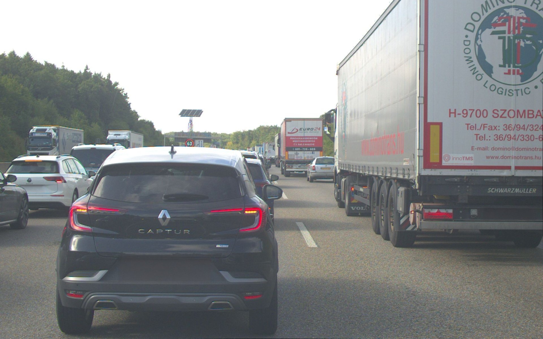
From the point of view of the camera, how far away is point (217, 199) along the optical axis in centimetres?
759

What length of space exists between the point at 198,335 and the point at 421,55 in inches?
239

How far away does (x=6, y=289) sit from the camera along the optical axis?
10.6m

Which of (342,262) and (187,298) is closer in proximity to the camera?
(187,298)

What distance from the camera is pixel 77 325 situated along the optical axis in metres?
7.51

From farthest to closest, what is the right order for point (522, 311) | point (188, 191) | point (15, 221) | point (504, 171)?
point (15, 221)
point (504, 171)
point (522, 311)
point (188, 191)

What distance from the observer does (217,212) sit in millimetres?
7311

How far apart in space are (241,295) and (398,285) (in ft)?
15.5

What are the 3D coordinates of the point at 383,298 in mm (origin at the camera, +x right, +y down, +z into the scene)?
(1193, 1384, 10206)

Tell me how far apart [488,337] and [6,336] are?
401 cm

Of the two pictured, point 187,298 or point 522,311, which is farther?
point 522,311

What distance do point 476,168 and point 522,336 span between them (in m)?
4.65

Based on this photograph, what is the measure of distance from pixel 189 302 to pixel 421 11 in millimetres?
6913

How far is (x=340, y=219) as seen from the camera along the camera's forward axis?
22.6m

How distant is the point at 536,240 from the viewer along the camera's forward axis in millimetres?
15383

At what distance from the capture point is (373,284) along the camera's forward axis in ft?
36.9

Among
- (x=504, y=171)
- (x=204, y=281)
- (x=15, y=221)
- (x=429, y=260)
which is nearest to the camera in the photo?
(x=204, y=281)

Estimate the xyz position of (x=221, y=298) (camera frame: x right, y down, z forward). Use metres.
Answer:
(-0.36, 0.99, 7.27)

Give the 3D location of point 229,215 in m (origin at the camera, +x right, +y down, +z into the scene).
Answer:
(-0.30, 0.38, 7.37)

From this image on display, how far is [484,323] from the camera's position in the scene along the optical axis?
28.8 ft

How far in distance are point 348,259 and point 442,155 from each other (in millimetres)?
2303

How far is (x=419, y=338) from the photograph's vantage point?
8.03 metres

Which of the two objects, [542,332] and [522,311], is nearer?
[542,332]
